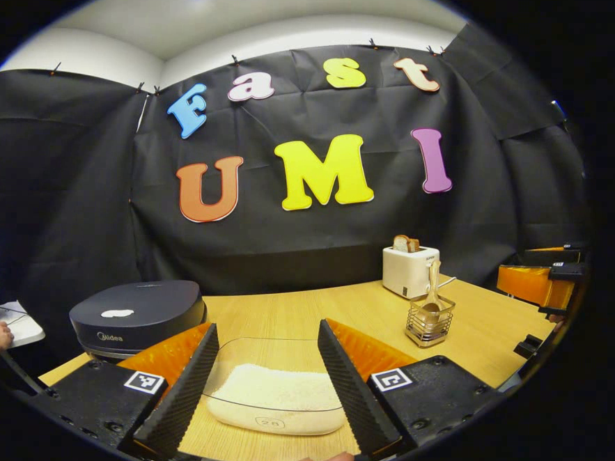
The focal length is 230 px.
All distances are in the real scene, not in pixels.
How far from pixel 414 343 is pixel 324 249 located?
19.22 inches

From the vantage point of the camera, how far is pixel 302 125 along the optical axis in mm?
745

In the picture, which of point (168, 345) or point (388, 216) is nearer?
point (168, 345)

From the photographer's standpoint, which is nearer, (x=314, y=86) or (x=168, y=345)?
(x=168, y=345)

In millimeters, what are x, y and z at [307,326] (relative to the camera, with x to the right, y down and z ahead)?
(8, 264, 491)

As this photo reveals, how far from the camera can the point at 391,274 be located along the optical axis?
65.6cm

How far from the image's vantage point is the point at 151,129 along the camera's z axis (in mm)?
792

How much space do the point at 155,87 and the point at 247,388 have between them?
1547 mm

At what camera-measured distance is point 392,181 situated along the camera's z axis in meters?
0.727

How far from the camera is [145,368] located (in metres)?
0.063

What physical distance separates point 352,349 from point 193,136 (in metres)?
1.030

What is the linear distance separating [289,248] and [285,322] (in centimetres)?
32.3

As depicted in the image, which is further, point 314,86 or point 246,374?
point 314,86

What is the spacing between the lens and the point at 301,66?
28.35 inches

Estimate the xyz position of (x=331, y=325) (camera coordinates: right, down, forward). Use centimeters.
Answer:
(1.9, 7.4, 14.0)

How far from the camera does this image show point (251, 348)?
1.292 ft

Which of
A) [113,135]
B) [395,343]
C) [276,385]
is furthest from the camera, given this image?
[113,135]

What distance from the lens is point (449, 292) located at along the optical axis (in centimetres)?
58.0

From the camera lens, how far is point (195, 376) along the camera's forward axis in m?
0.076

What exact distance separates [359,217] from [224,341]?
0.597 m

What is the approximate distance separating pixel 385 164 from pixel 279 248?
511 mm

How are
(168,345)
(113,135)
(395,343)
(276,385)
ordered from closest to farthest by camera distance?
1. (168,345)
2. (276,385)
3. (395,343)
4. (113,135)

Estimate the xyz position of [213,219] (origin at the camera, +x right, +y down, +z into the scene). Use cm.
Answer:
(-35.7, -4.8, 78.9)
